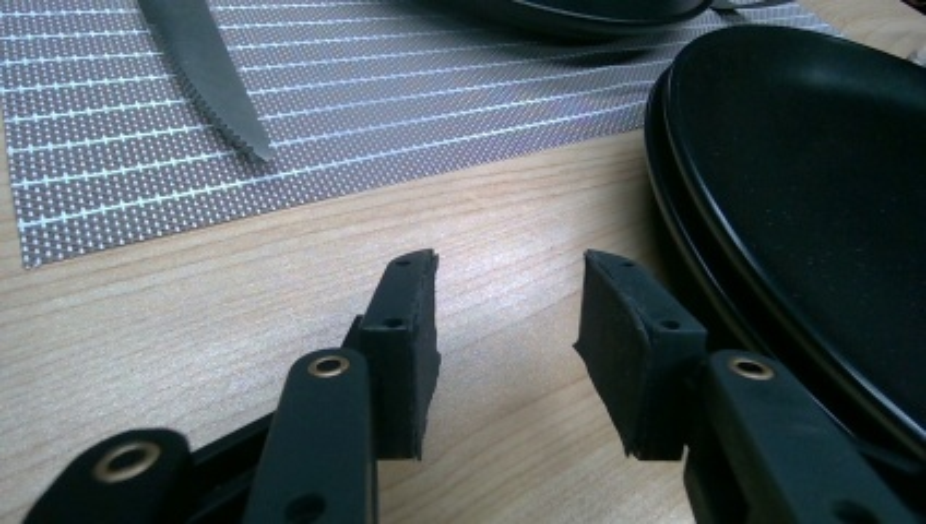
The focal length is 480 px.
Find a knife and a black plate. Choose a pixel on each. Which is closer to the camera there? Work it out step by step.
Knife: at (188, 53), depth: about 14.8 cm
Black plate: at (796, 108), depth: about 19.2 cm
Comparison: 14.8 < 19.2
Closer: knife
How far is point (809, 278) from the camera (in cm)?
13.7
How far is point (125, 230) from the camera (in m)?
0.115
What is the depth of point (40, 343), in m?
0.096
